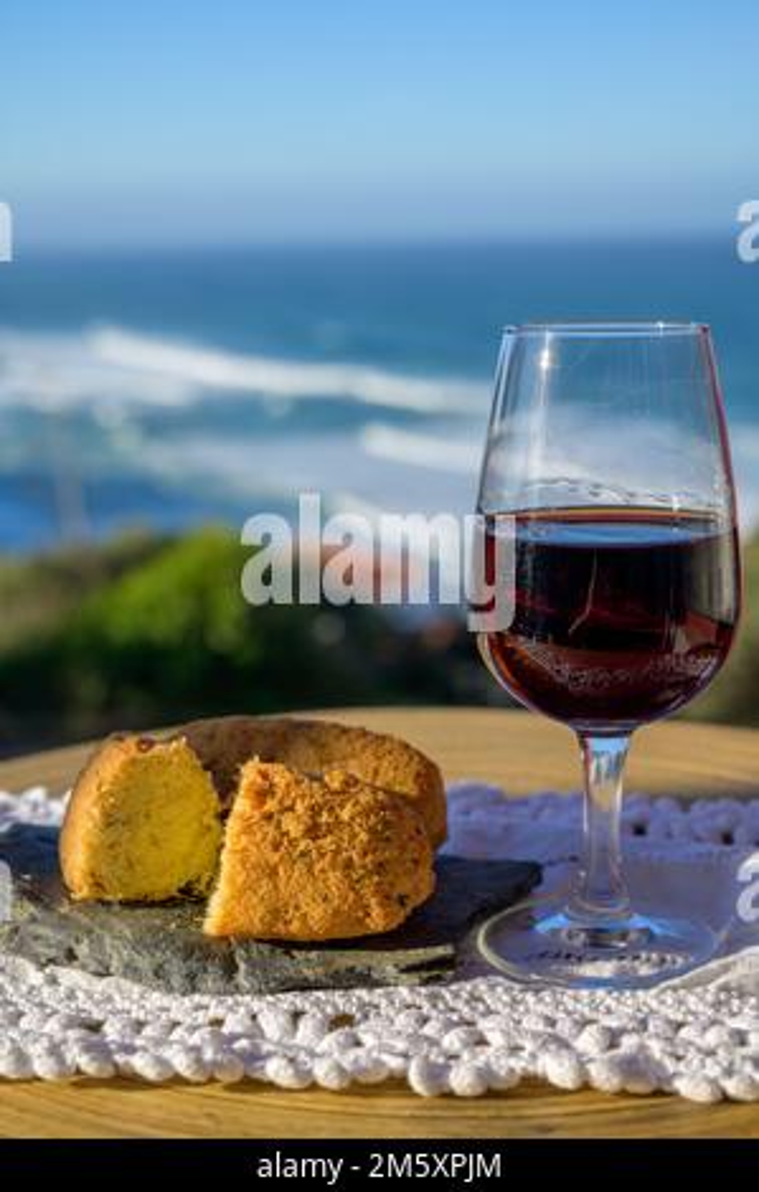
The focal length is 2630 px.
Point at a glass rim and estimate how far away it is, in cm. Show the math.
Pixel: (610, 328)
Edge pixels: (503, 328), (709, 328)
Apparent size = 709 − 503 = 206 px
Real size ≈ 4.9 cm
Depth = focal length × real size / apparent size = 2630 × 4.9 / 206 = 62.6 cm
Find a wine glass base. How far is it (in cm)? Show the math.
Pixel: (592, 947)
Edge pixels: (478, 942), (714, 952)
Apparent size = √((714 − 478)² + (952 − 942)²) = 236 px
Real size ≈ 5.7 cm
Depth = focal length × real size / apparent size = 2630 × 5.7 / 236 = 63.5 cm
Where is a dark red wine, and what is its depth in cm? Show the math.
Pixel: (610, 612)
Edge pixels: (481, 635), (737, 597)
Apparent size = √((737 − 481)² + (635 − 597)²) = 259 px
Real size ≈ 6.2 cm
Depth = focal length × real size / apparent size = 2630 × 6.2 / 259 = 63.0 cm
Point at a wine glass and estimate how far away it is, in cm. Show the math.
Pixel: (602, 597)
Edge pixels: (592, 987), (613, 328)
Apparent size = √((613 − 592)² + (987 − 328)²) = 659 px
Real size ≈ 15.9 cm
Depth = focal length × real size / apparent size = 2630 × 15.9 / 659 = 63.5 cm
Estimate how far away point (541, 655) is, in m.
0.633
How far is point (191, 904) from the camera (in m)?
0.639
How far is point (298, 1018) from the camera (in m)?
0.605
